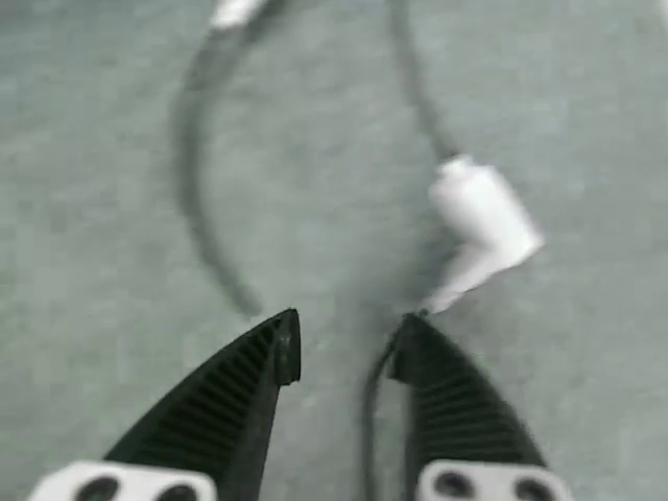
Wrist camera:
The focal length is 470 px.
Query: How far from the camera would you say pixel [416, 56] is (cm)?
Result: 22.7 cm.
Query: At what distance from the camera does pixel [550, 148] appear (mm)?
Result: 260 mm.
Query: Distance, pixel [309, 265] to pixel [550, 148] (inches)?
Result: 5.9 in.
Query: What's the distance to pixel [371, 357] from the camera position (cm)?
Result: 23.8 cm.
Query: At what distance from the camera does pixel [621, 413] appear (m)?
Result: 0.305 m.
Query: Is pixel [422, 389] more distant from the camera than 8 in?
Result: No.
